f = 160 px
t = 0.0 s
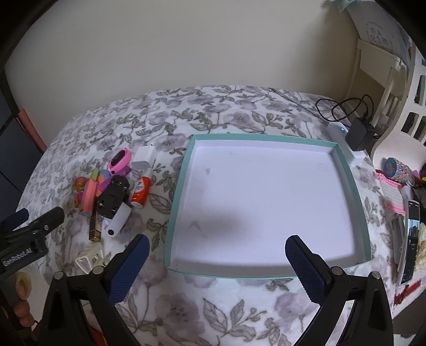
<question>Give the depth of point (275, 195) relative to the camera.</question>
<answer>About 243 millimetres.</answer>
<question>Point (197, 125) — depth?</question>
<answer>About 344 millimetres.</answer>
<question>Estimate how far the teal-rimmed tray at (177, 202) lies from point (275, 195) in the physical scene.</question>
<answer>About 149 millimetres.</answer>
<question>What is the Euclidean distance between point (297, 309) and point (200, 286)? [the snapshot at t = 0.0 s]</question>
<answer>About 134 millimetres.</answer>
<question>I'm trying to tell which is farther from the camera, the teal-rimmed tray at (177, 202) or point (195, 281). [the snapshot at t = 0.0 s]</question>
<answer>The teal-rimmed tray at (177, 202).</answer>
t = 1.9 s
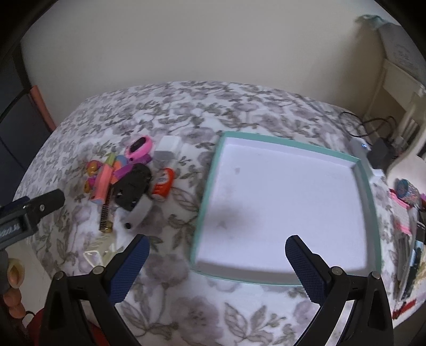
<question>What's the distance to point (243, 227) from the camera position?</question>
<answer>About 217 millimetres.</answer>
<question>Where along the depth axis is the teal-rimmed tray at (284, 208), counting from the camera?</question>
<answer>About 227 millimetres.</answer>
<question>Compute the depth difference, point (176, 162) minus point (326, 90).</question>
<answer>About -106 millimetres.</answer>
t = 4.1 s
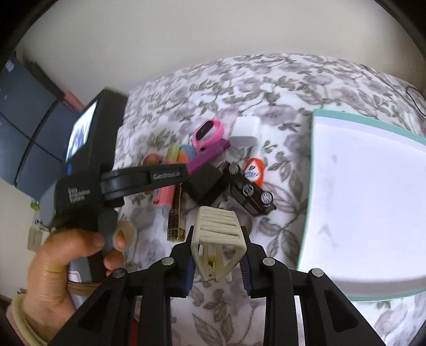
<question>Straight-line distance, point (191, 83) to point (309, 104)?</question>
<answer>About 337 millimetres.</answer>
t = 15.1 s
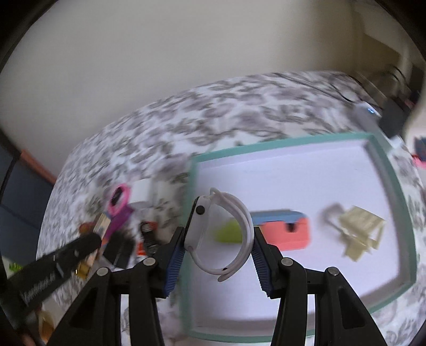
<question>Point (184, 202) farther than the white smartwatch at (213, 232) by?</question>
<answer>About 37 millimetres.</answer>
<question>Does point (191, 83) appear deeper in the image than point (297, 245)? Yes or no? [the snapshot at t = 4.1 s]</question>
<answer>Yes.</answer>
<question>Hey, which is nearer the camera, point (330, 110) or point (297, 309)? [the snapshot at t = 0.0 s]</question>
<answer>Point (297, 309).</answer>
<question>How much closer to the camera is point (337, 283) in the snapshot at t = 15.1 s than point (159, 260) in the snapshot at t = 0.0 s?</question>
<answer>153 millimetres.</answer>
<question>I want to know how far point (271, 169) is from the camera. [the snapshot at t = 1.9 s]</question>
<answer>About 266 millimetres.</answer>
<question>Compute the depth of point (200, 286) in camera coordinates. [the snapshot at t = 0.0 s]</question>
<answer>About 185 millimetres.</answer>
